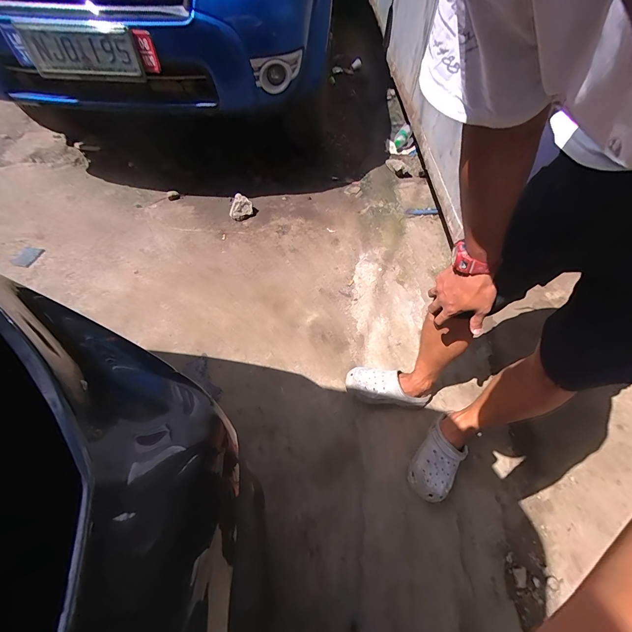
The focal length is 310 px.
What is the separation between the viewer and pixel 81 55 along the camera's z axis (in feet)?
3.46

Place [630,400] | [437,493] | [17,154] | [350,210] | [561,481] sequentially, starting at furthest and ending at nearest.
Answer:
[17,154], [350,210], [630,400], [561,481], [437,493]

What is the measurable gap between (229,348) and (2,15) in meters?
1.27

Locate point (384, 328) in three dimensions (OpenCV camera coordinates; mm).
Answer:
(257, 45, 1157)

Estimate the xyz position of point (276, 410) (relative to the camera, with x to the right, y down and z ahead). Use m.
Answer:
(-0.123, 0.292, 0.955)

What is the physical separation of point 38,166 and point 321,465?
2.13 metres

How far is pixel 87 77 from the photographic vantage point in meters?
1.12

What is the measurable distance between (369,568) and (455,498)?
0.30 m

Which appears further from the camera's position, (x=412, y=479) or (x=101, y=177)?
(x=101, y=177)

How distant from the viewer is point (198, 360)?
105.1 cm

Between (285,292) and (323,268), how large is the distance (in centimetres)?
20.9

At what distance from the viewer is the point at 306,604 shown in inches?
27.00

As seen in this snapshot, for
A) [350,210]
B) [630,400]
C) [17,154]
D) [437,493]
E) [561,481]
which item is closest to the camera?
[437,493]

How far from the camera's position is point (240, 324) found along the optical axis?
1.17m

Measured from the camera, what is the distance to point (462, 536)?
0.79 metres

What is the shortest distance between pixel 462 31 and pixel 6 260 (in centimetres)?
173.6

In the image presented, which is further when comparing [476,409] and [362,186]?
[362,186]

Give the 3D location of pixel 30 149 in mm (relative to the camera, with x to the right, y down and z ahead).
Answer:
(-1668, -973, 1803)

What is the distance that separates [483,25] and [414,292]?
107.5 centimetres

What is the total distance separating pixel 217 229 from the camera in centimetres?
148.1

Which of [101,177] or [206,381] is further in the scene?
[101,177]

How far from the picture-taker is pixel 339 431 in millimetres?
940

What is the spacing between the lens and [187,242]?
1.43 metres
